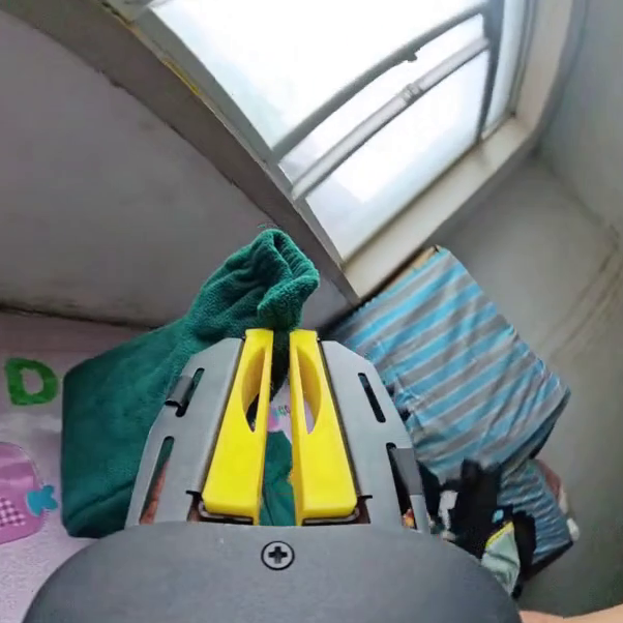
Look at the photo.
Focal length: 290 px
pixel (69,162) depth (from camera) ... 313 mm.
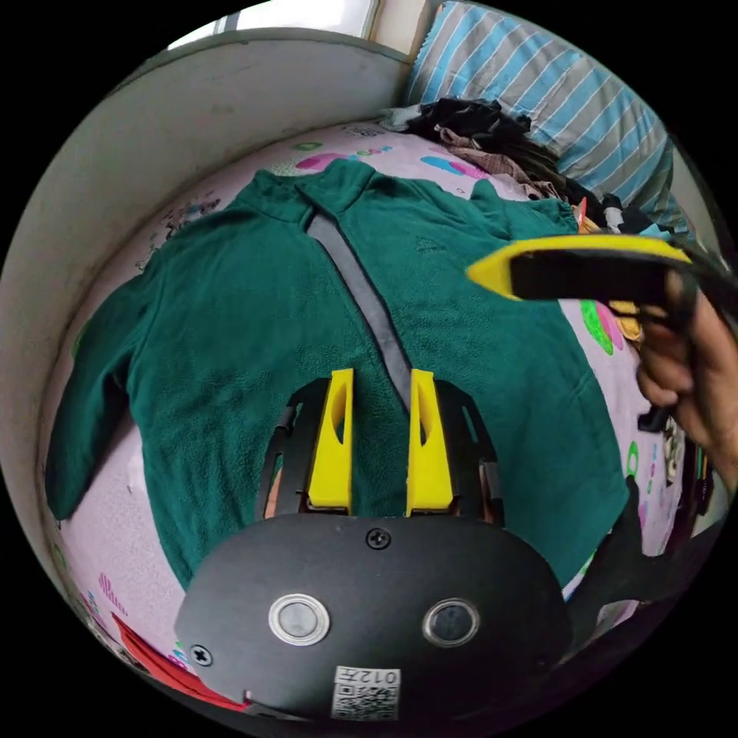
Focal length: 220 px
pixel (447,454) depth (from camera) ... 77 mm.
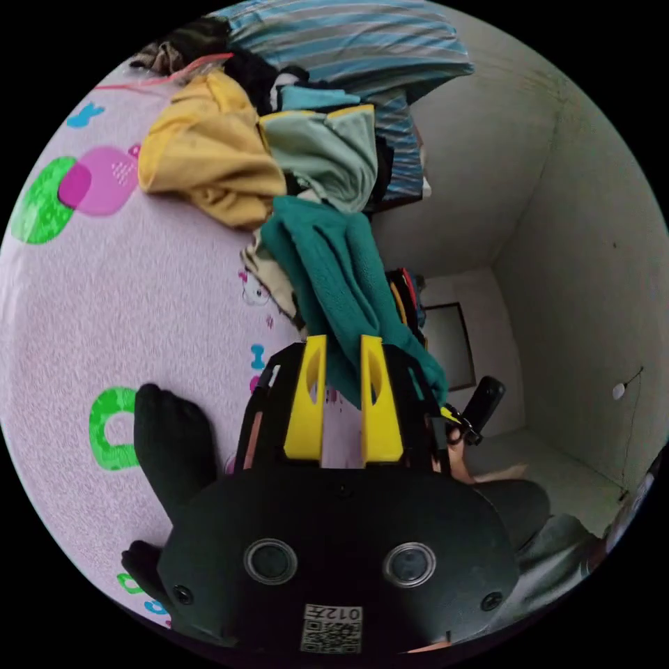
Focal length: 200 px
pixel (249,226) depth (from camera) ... 293 mm.
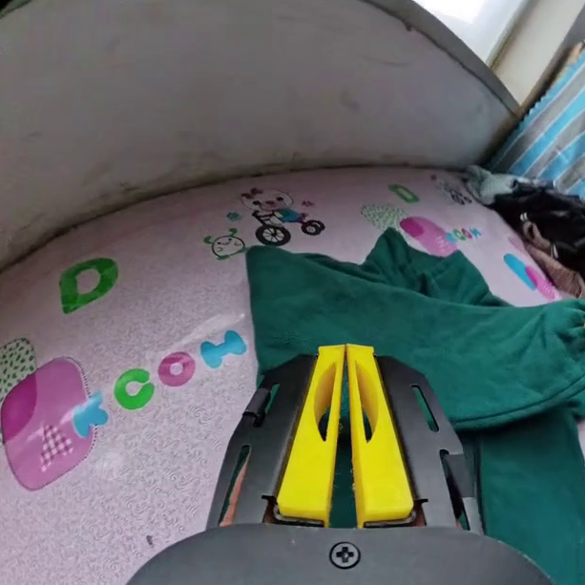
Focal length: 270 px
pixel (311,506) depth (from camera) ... 53 mm.
